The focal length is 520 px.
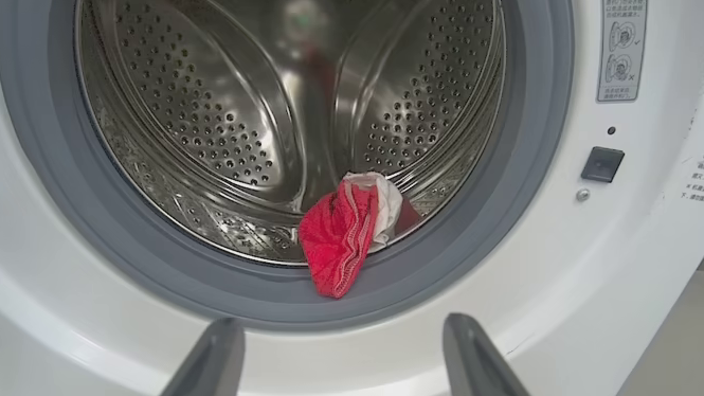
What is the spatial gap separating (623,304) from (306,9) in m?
0.468

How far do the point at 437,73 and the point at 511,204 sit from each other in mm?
310

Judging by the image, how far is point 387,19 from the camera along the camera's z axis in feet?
2.022

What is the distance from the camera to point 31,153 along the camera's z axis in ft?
1.001

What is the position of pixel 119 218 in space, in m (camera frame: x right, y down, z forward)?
(-0.157, 0.014, 0.342)

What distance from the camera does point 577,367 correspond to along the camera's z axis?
387 mm

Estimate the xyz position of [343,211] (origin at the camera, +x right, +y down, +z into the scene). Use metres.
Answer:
(-0.007, 0.012, 0.441)

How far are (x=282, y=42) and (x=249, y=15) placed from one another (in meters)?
0.051

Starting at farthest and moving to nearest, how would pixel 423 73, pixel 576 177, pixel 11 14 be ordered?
1. pixel 423 73
2. pixel 576 177
3. pixel 11 14

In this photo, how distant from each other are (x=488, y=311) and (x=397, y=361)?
0.082 m

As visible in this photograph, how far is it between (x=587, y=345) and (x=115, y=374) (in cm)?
35.5

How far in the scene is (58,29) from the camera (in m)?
0.288

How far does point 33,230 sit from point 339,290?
213mm

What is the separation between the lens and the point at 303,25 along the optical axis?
2.089 feet

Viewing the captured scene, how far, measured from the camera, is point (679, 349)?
0.946 metres

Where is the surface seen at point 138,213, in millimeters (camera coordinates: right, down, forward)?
(-158, 12, 377)

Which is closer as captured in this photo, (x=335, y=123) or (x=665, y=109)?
(x=665, y=109)

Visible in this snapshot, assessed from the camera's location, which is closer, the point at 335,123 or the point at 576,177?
the point at 576,177

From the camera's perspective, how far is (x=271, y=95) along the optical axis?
669 millimetres

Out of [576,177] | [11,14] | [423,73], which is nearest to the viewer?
[11,14]

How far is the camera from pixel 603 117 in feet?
1.043

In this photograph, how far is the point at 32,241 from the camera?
333 mm

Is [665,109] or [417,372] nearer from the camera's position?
[665,109]
